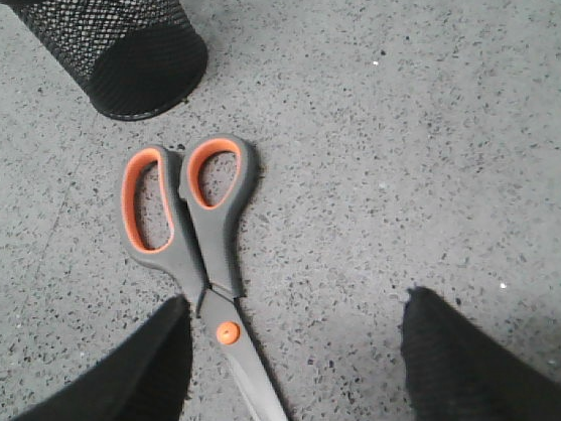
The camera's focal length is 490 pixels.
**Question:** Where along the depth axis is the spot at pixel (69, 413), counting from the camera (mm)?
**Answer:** 72

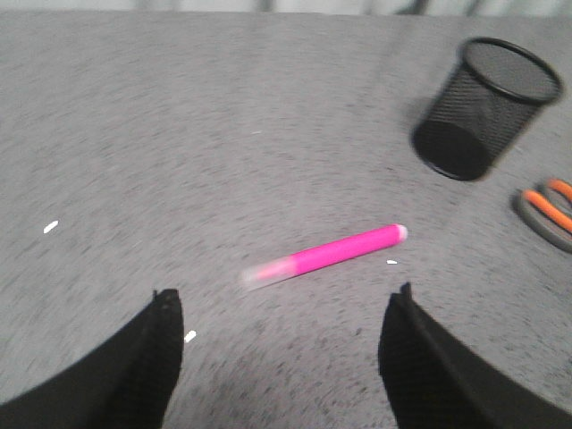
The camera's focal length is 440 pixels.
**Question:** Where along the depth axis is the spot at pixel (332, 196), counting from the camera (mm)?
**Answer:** 356

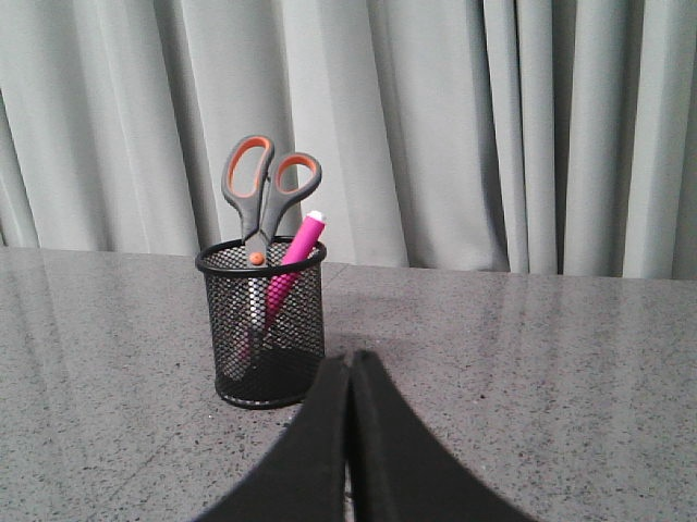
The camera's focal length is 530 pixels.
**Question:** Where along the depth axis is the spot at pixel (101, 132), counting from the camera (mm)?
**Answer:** 757

